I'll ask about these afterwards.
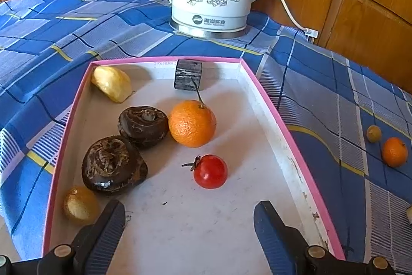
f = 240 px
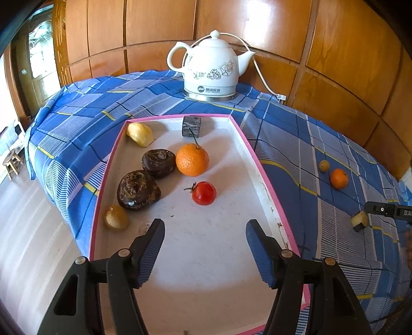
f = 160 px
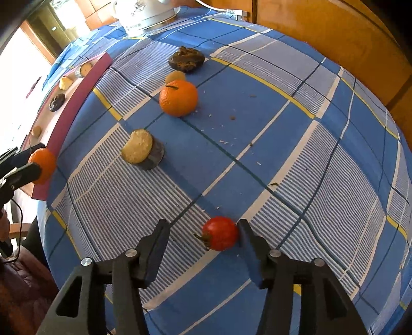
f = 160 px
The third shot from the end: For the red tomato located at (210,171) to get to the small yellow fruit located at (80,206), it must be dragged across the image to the left.
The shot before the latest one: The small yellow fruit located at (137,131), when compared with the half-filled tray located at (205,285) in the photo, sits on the left.
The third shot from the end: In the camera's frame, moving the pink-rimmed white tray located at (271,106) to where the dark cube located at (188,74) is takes 3.2 inches left, 1.5 inches up and 1.0 inches forward.
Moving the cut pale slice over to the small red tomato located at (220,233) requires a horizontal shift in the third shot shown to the right.
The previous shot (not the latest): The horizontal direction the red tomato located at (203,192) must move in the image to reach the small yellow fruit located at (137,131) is left.
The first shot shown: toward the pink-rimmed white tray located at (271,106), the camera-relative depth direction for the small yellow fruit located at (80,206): farther
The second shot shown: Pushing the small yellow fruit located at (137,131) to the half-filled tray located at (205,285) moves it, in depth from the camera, closer
